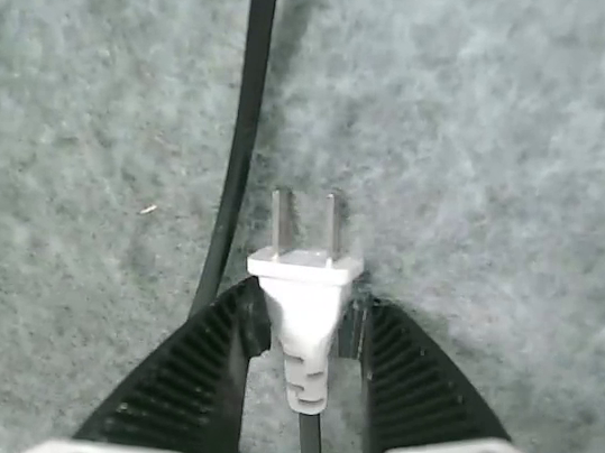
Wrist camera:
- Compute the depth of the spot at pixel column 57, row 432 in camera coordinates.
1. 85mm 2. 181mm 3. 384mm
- 2.
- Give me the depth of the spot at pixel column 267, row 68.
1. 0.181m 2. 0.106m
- 2.
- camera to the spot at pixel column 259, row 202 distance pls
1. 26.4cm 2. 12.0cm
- 2.
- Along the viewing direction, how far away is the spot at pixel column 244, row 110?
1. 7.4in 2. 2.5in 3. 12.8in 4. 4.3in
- 4.
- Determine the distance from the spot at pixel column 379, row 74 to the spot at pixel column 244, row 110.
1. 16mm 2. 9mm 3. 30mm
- 3.
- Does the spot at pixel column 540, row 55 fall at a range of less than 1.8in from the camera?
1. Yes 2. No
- 2.
